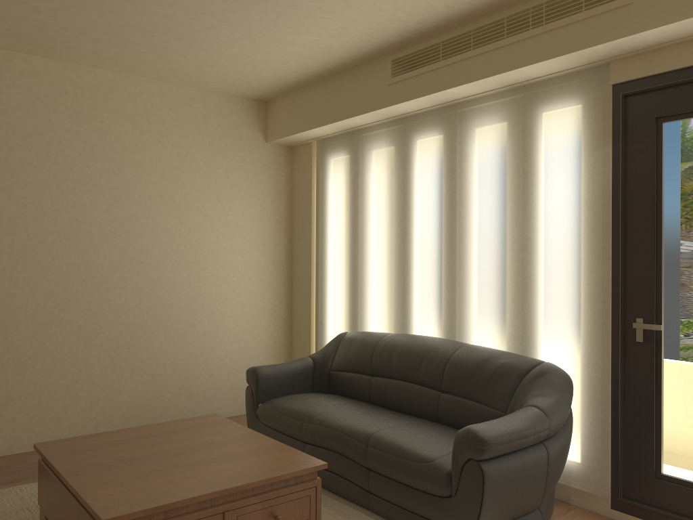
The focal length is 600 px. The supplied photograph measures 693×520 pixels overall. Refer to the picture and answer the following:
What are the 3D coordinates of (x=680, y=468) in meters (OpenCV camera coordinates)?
(1.77, 1.10, 3.18)

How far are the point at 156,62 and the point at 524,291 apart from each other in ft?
10.7

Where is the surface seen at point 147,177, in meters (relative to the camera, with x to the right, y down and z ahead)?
(-1.70, -0.71, 5.11)

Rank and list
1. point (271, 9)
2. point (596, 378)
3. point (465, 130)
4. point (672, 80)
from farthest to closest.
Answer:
point (465, 130), point (271, 9), point (596, 378), point (672, 80)

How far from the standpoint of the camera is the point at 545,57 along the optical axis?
11.2 ft

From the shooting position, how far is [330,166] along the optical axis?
18.0ft

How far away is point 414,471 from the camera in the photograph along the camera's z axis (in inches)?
124

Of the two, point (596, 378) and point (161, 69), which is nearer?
point (596, 378)

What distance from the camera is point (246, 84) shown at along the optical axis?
5.26 metres

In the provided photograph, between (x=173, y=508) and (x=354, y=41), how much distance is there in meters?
3.21

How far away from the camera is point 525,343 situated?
3844 mm

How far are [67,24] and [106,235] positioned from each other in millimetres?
1655

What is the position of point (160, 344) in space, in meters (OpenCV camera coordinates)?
(-1.61, 0.73, 5.18)

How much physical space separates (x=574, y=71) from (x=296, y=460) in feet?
8.95

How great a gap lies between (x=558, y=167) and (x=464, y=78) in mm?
839

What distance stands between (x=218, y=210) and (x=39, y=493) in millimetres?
2953

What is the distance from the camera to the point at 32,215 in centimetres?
455

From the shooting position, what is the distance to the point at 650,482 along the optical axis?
3.27 meters

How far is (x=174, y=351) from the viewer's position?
5.25 metres

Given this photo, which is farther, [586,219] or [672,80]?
[586,219]

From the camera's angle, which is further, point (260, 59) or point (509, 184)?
point (260, 59)

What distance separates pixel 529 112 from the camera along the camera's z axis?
3834 mm

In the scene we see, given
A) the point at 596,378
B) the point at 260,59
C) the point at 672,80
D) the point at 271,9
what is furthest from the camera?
the point at 260,59
